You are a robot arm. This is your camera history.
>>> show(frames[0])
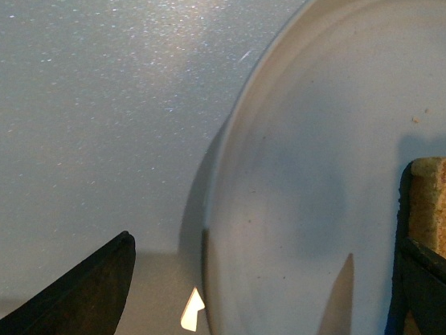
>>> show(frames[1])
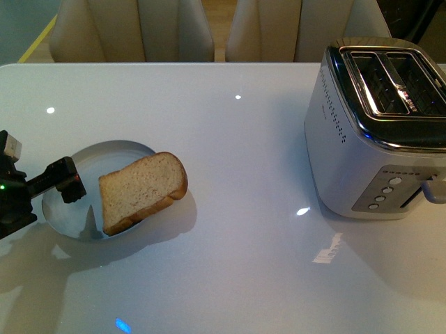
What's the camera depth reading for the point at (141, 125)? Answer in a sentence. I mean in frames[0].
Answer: The range from the camera to the point at (141, 125) is 4.3 inches.
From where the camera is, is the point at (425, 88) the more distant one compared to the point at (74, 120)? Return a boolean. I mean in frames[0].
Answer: True
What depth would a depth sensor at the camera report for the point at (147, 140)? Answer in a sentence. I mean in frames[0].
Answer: The distance from the camera to the point at (147, 140) is 4.3 inches.
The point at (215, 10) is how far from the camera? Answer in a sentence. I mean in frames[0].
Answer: From where the picture was taken, the point at (215, 10) is about 4.4 inches away.
